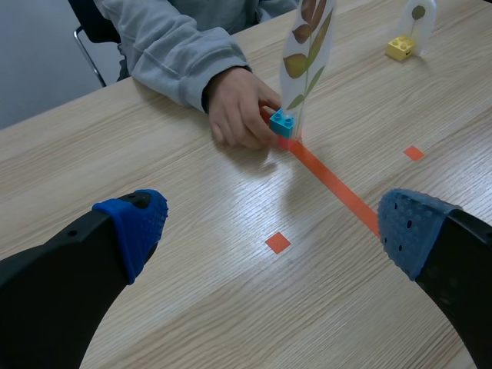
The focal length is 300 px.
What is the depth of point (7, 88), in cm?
75.9
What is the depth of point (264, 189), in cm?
36.9
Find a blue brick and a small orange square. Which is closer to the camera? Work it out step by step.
Blue brick: pixel (280, 123), depth ≈ 38.1 cm
Small orange square: pixel (277, 242), depth ≈ 33.1 cm
Depths: 33.1 < 38.1
Closer: small orange square
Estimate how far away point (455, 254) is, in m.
0.08
